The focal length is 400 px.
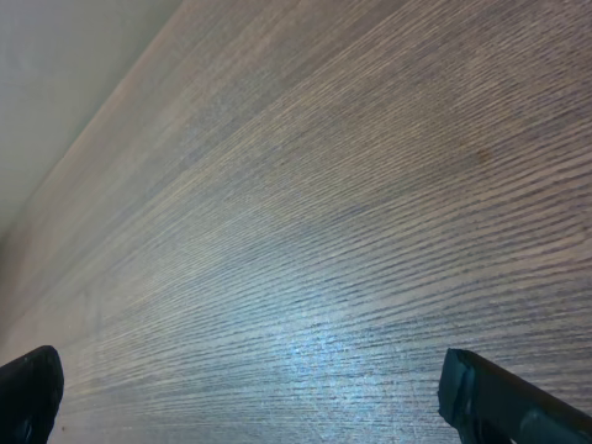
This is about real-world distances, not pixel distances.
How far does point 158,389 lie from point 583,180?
0.257 m

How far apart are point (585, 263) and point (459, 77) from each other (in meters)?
0.088

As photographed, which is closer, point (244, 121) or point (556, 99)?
point (556, 99)

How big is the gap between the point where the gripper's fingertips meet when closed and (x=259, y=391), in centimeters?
11.9

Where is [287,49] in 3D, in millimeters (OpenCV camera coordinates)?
(-6, -113, 262)

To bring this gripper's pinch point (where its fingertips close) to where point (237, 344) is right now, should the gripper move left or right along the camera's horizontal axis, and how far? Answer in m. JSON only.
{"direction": "left", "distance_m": 0.024}

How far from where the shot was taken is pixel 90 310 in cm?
37.4

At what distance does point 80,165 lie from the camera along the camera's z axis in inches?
20.68

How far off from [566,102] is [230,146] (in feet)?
0.639

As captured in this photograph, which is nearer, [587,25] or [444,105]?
[587,25]

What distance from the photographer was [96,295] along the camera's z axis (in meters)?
0.375

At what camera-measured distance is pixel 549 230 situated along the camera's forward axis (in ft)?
0.448

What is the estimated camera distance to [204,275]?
0.856 ft

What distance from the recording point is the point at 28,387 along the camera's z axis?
76 millimetres

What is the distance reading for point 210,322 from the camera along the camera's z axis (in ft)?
0.796

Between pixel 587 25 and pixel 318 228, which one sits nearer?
pixel 587 25

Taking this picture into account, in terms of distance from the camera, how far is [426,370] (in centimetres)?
15.1

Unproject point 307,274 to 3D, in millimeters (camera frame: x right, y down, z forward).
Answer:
(5, 26, 200)

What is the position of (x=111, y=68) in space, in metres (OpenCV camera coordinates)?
(-0.239, -0.199, 0.495)

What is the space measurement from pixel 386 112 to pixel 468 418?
0.140m

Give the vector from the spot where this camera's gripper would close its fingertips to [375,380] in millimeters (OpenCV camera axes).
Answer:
(41, 28, 68)

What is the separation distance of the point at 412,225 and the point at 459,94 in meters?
0.057

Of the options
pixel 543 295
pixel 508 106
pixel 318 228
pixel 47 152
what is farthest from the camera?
pixel 47 152

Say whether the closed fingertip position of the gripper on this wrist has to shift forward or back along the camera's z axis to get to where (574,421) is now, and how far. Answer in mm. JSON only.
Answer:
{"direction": "back", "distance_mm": 28}

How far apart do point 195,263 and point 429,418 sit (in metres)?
0.176

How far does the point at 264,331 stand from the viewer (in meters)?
0.211

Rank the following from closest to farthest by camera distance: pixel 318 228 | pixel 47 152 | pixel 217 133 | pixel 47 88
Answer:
1. pixel 318 228
2. pixel 217 133
3. pixel 47 88
4. pixel 47 152
